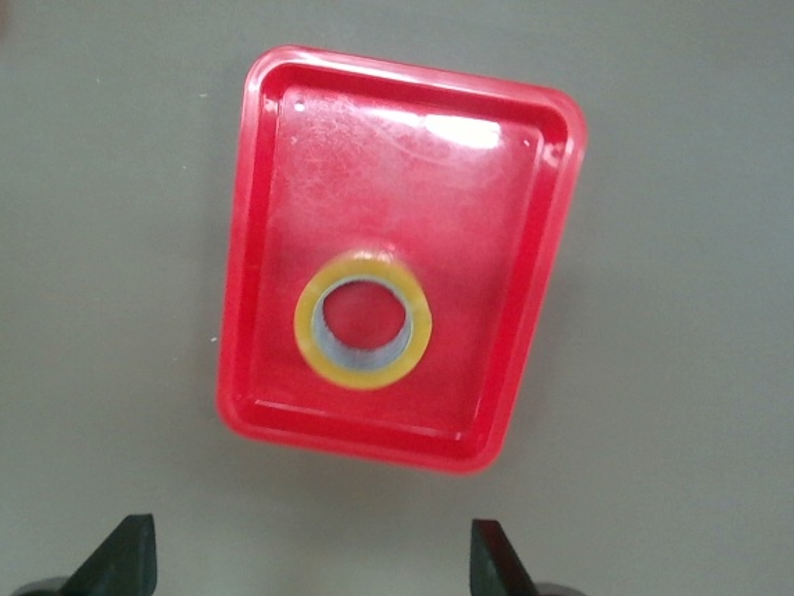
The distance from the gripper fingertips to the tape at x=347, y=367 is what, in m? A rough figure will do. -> about 0.32 m
